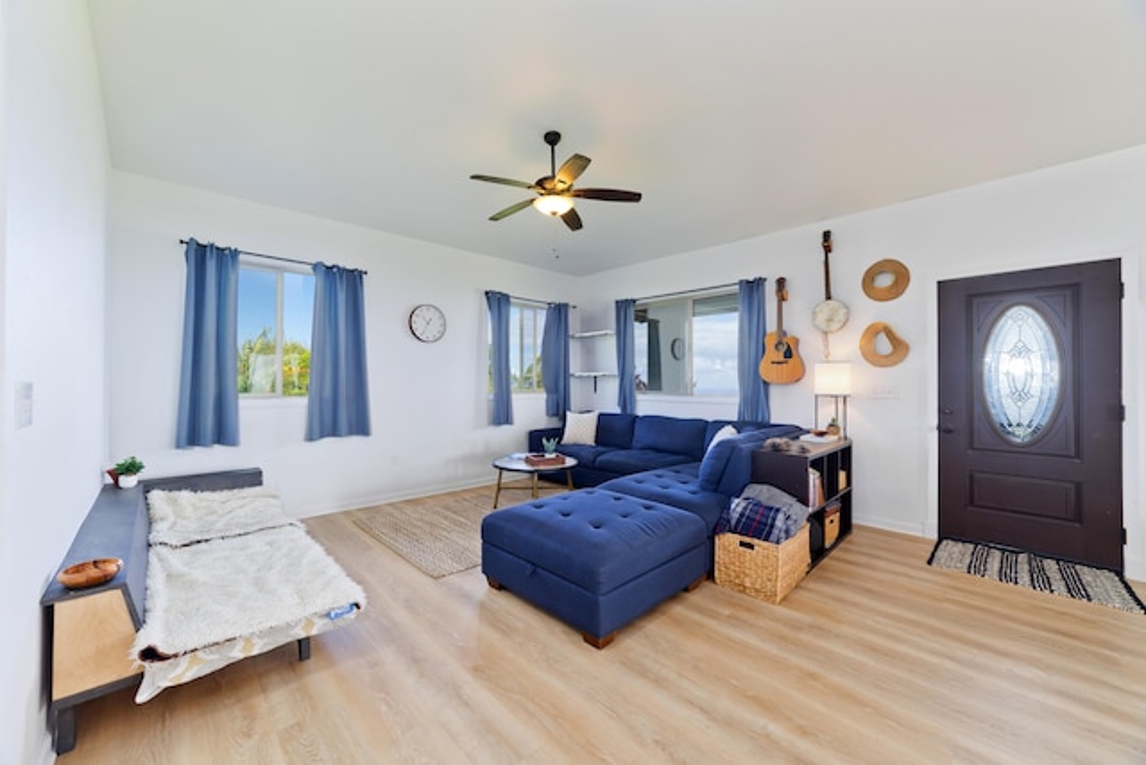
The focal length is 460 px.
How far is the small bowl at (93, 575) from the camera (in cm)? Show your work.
Edge pixels: (56, 578), (123, 566)
Actual size ≈ 24.0 cm
Apparent size = √((123 − 56)² + (578 − 566)²) = 68 px
Depth = focal length × actual size / apparent size = 460 × 24.0 / 68 = 162.4 cm
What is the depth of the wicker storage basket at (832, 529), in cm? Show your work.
Edge pixels: (831, 505), (831, 547)
Actual size ≈ 31.1 cm
Apparent size = 547 − 505 = 42 px
Depth = focal length × actual size / apparent size = 460 × 31.1 / 42 = 340.6 cm
